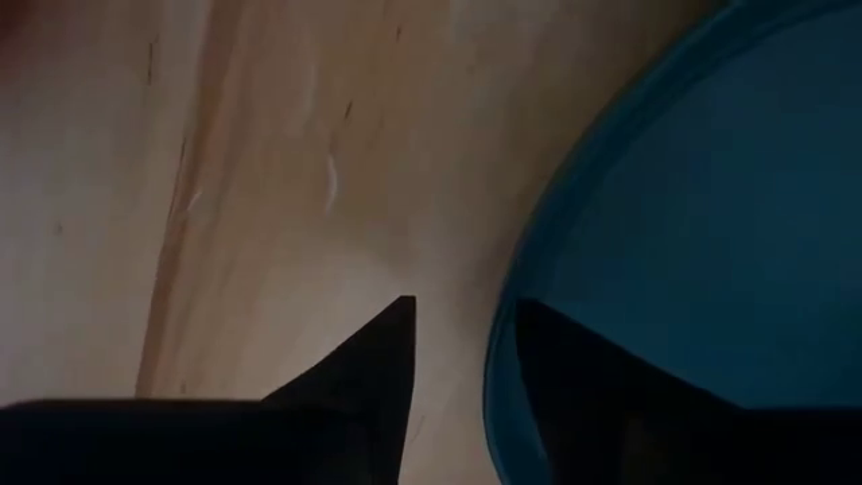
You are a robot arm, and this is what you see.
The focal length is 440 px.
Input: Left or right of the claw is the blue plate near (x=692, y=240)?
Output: Right
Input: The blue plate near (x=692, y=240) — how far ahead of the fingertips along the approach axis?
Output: ~17 mm
